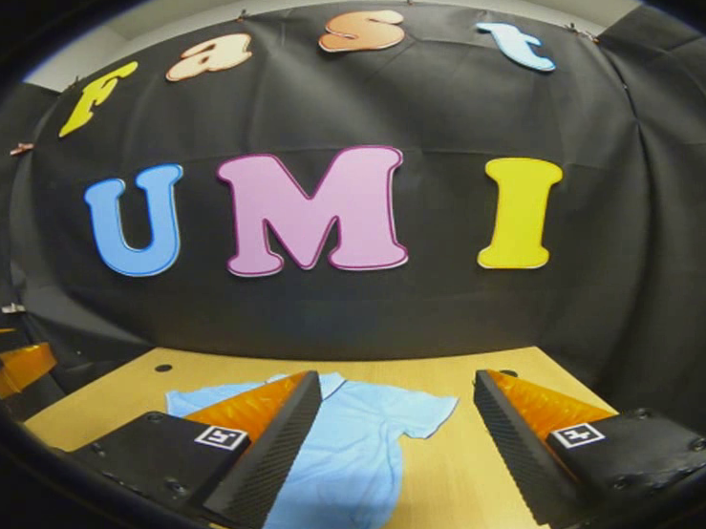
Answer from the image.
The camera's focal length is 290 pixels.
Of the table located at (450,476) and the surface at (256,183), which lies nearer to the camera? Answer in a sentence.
It's the table located at (450,476).

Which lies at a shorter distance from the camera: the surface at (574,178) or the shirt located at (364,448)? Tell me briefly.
Going with the shirt located at (364,448).

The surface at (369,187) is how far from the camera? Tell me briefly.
Depth: 530 mm.

